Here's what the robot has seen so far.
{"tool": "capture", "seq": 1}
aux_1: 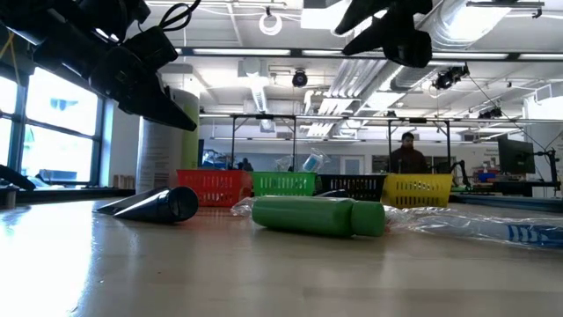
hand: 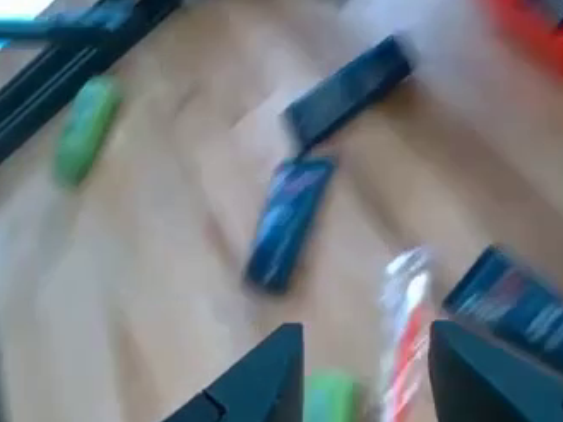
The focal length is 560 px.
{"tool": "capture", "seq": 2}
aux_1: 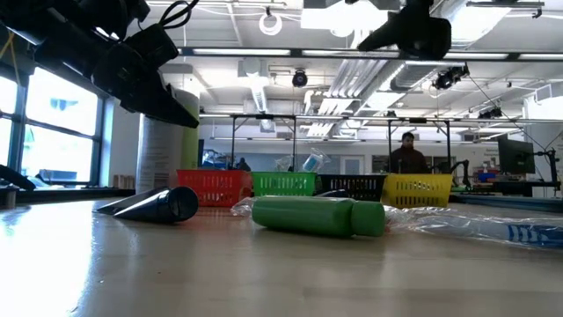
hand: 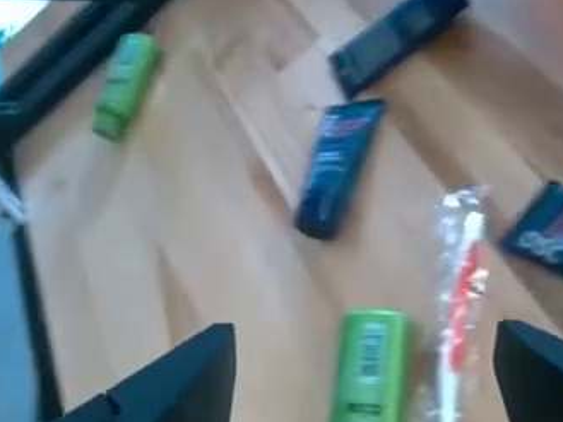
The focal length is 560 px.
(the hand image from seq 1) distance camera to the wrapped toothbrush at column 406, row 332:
29 centimeters
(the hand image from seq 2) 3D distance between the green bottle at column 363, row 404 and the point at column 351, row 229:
11 centimeters
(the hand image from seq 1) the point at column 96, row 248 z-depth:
46 centimeters
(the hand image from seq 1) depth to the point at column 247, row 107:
44 centimeters
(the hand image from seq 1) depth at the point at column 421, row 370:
29 centimeters
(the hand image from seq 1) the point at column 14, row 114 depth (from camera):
58 centimeters
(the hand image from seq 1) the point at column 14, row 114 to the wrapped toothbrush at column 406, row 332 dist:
47 centimeters
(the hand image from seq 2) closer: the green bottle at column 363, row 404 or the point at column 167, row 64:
the green bottle at column 363, row 404
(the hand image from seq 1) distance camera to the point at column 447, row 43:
38 centimeters
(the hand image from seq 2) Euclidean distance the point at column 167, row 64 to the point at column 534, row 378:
48 centimeters
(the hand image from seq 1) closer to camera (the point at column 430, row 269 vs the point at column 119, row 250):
the point at column 430, row 269
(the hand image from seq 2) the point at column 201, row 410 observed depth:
8 centimeters
